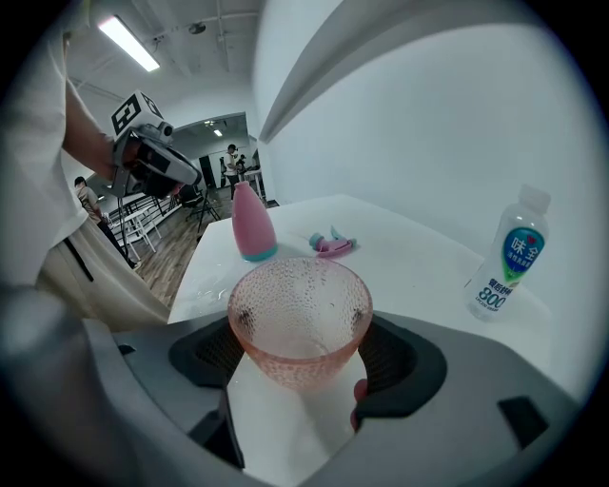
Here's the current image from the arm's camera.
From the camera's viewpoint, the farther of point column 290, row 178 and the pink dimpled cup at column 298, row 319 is point column 290, row 178.
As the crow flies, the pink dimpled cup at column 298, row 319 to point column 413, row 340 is 8.3 centimetres.
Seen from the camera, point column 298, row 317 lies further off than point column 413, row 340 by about 6.3 centimetres.
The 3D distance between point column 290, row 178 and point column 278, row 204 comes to 151.5 centimetres.
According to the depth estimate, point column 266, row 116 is 137.3 centimetres from the camera.
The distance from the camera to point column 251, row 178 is 393.3 centimetres.
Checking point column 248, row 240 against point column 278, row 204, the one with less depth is point column 248, row 240.
